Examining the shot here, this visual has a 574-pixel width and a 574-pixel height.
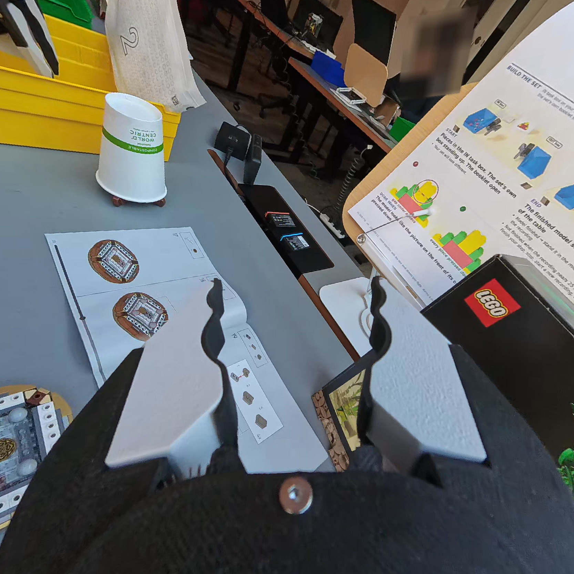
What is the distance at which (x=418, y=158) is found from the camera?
36.3 centimetres

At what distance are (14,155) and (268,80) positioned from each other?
13.993ft

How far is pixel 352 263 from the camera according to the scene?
60.3cm

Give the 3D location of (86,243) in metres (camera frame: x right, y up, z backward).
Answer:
(-0.249, 0.052, -0.364)

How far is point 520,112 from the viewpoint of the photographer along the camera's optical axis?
0.301 meters

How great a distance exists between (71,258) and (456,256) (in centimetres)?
45.7

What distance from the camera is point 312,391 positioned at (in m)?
0.359

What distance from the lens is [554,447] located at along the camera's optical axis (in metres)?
0.154

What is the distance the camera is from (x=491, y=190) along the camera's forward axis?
0.311m

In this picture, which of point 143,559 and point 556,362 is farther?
point 556,362

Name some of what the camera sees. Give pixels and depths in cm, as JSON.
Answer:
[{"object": "booklet", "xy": [148, 279], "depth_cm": 36.6}, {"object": "table", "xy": [12, 221], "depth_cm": 34.3}]

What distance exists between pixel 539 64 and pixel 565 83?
0.115ft

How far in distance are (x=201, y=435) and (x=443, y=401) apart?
0.061m

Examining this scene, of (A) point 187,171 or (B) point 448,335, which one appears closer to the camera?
(B) point 448,335

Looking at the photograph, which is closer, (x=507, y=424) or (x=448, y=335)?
(x=507, y=424)

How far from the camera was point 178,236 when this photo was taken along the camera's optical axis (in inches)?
17.17

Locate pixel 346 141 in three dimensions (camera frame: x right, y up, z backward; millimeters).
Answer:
(466, 1099, -2180)

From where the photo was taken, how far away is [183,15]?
145.26 inches
